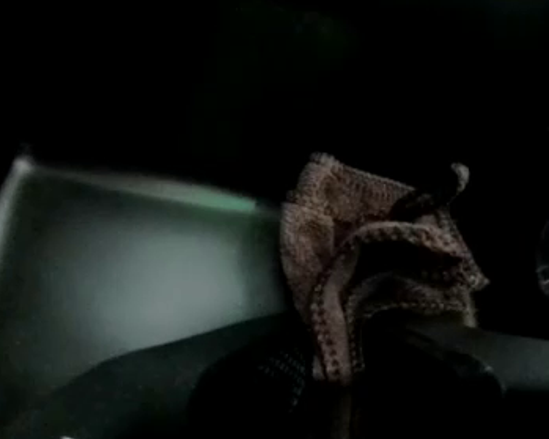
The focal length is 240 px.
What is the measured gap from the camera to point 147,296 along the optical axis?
0.102m

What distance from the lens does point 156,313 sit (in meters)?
0.102

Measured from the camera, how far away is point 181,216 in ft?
0.374

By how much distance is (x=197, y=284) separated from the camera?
0.109 metres

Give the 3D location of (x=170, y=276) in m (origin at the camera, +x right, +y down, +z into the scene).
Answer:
(-0.046, 0.025, 0.107)

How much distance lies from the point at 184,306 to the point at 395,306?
9.0 cm

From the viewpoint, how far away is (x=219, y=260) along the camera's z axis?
114 millimetres

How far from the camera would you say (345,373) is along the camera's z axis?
88mm

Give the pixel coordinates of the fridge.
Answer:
(107, 269)

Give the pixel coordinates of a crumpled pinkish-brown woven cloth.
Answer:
(367, 254)

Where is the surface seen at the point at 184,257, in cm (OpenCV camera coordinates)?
(-4.0, 1.7, 11.0)

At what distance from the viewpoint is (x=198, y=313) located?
0.107 metres

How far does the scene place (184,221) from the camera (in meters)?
0.114
